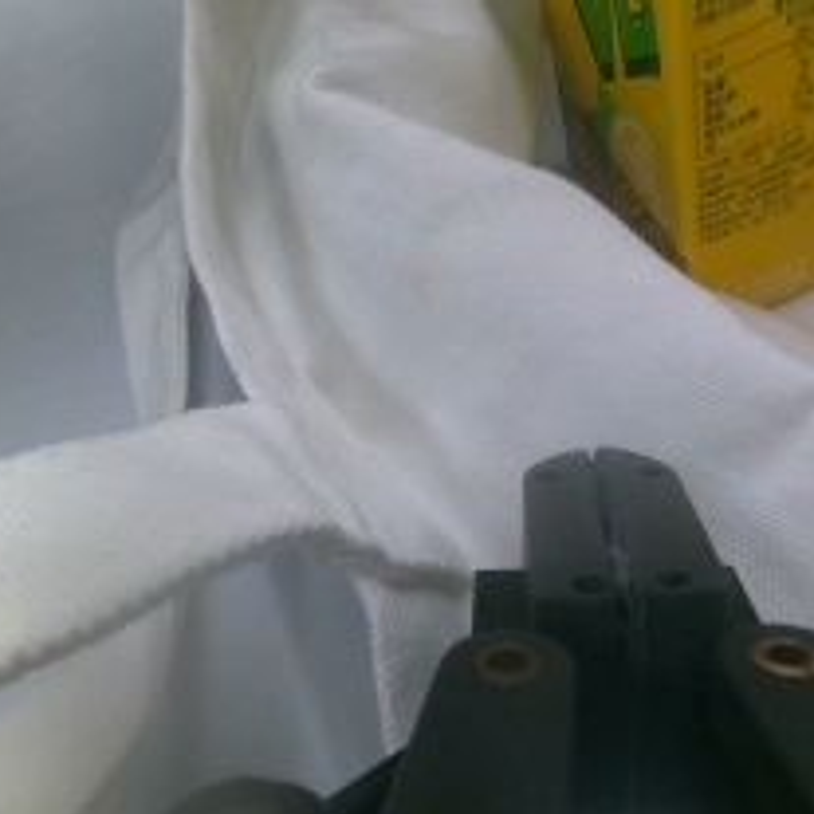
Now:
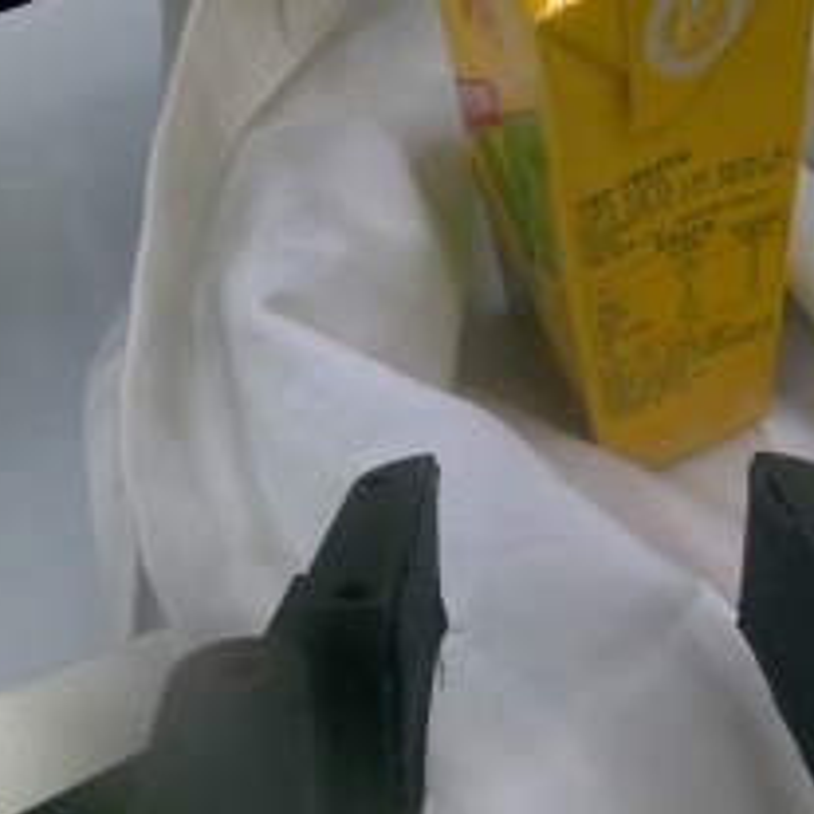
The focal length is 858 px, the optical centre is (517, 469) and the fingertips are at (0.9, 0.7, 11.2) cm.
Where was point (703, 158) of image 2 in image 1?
out of view
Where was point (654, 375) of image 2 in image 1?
[757, 185]
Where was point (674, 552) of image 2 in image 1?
[800, 355]
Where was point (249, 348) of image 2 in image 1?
[305, 133]
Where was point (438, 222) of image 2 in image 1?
[503, 31]
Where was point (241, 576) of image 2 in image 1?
[312, 397]
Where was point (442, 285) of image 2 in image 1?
[511, 94]
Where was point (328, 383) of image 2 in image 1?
[394, 161]
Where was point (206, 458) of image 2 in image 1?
[263, 291]
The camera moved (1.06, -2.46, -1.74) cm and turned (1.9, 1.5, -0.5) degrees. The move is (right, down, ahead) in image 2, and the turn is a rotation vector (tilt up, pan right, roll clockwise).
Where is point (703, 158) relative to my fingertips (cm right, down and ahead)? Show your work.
In image 1: out of view, so can't triangulate
Estimated depth: about 12.7 cm
Right of the camera = (x - centre x) * depth / focal length = (703 - 517) * 12.7 / 858 = 2.8 cm
Down from the camera = (y - centre y) * depth / focal length = (158 - 469) * 12.7 / 858 = -4.6 cm
From the fingertips = (right, down, depth) - fingertips = (2.8, -4.6, 12.7) - (0.9, 0.7, 11.2) = (1.9, -5.3, 1.5) cm
Would closing now pinch that exact spot? no
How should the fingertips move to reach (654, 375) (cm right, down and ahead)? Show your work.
In image 1: (757, 185)
Lens distortion: small
Corrected for the turn = (757, 185) rotated by (-1.9, -1.5, 0.5) degrees = (733, 220)
Parallax in y = 220 - 375 = -155 px
Pixels from centre = 220 - 469 = -249 px
Depth = (focal length * move down - pixels from centre * move ahead) / parallax = (858 * (-2.46) - (-249) * (-1.74)) / (-155) = (-2110.68 - 433.26) / (-155) = -2543.94 / (-155) = 16.4 cm
Right of the camera = (x - centre x) * depth / focal length = (654 - 517) * 16.4 / 858 = 2.6 cm
Down from the camera = (y - centre y) * depth / focal length = (375 - 469) * 16.4 / 858 = -1.8 cm
From the fingertips = (right, down, depth) - fingertips = (2.6, -1.8, 16.4) - (0.9, 0.7, 11.2) = (1.7, -2.5, 5.2) cm
Would closing now pinch that exact spot? no
